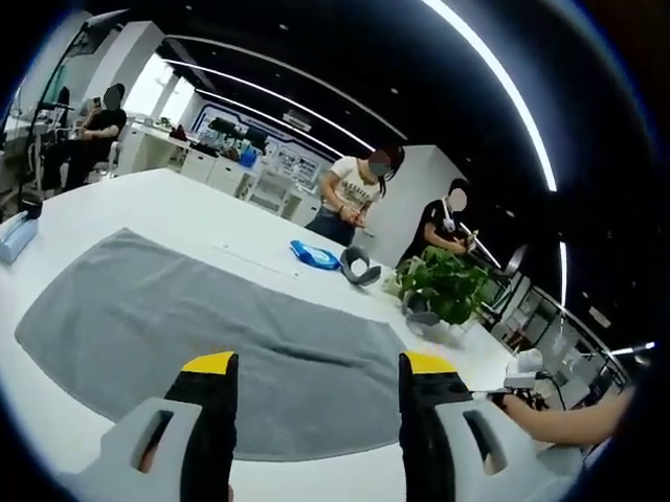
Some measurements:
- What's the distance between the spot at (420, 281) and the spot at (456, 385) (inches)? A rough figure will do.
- approx 29 in
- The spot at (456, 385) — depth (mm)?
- Its depth is about 69 mm.
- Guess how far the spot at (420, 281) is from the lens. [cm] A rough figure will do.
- It's roughly 75 cm from the lens.
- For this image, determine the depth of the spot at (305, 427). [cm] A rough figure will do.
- Somewhere near 20 cm.
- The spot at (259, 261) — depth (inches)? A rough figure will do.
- 21 in.
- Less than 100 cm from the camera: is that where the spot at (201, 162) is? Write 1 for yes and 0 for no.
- 0
